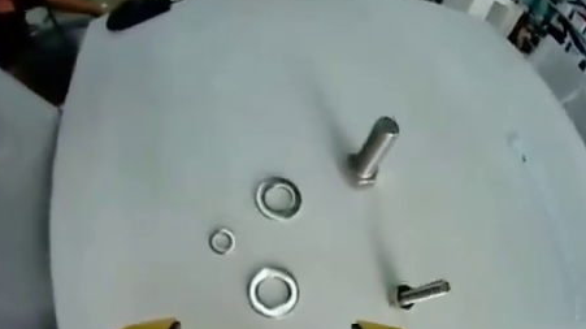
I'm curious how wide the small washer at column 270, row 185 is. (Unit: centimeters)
roughly 3.5 cm
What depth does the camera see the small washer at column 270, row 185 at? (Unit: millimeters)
217 mm.
